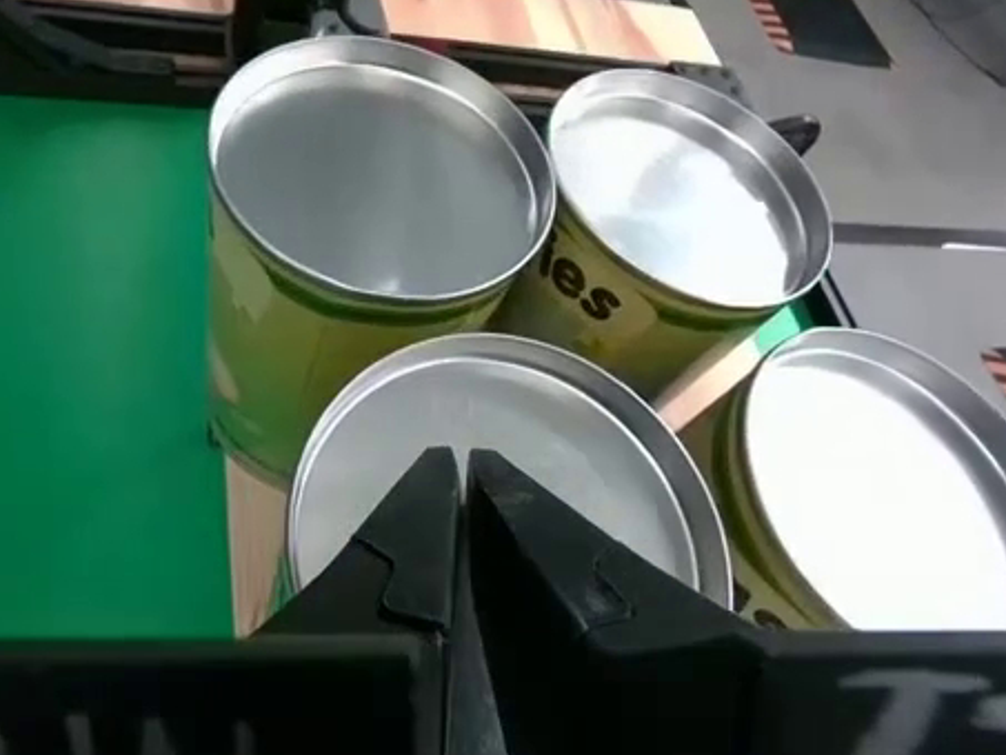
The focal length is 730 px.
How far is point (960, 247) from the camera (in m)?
1.988
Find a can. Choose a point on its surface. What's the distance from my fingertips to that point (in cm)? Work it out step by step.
Where the fingertips would meet: pixel (477, 491), depth ≈ 10.9 cm
Can: pixel (387, 189), depth ≈ 13.4 cm
Ahead = object depth − fingertip depth = 13.4 − 10.9 = 2.5 cm
Right of the fingertips ≈ -1.4 cm
Down from the fingertips ≈ -5.2 cm
Total distance = √(ahead² + right² + down²) = √(2.5² + (-1.4)² + (-5.2)²) = 5.9 cm
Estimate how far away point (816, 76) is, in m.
2.277
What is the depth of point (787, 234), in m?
0.157
